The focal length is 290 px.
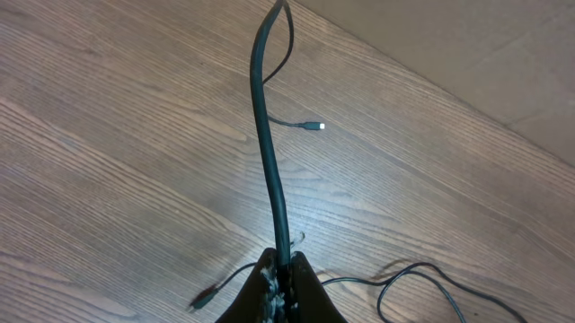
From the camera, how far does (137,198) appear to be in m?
0.409

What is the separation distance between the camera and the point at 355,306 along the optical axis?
434mm

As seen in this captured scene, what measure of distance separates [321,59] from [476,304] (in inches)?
18.79

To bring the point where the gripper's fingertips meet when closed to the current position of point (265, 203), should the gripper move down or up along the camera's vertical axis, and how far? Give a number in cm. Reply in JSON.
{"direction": "down", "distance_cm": 2.8}

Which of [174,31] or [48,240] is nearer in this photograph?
[48,240]

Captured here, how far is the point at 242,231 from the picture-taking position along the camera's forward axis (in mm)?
425

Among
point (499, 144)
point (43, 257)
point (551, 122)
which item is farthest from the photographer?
point (499, 144)

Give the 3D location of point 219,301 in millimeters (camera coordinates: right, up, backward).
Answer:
(-95, -194, -404)

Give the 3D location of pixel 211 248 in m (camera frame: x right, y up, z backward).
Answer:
(-0.109, -0.124, -0.414)

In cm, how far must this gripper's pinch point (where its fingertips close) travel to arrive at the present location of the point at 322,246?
36.3

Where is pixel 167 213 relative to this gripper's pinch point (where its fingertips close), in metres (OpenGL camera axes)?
(-0.170, -0.039, -0.317)

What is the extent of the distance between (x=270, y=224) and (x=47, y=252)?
0.296m

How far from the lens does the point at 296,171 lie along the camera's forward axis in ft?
1.495

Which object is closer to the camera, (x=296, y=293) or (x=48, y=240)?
(x=296, y=293)

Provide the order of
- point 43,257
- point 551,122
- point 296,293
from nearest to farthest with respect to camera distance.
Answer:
point 296,293, point 43,257, point 551,122

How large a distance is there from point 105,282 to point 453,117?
0.608 meters

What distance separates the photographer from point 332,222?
45.1 cm

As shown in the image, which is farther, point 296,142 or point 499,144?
point 499,144

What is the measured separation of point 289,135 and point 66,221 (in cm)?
33.2

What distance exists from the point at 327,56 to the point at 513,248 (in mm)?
460

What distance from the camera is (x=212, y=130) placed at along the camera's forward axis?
444mm

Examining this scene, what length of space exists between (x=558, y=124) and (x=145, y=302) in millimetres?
693

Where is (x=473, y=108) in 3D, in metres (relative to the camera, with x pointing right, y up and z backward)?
(0.342, 0.099, -0.534)

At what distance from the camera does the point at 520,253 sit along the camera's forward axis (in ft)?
1.634

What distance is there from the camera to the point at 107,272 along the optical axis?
38.6 centimetres

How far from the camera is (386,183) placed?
47.8cm

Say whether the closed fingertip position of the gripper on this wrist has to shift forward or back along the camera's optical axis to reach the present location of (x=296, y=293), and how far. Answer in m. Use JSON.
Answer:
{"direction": "back", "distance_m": 0.030}
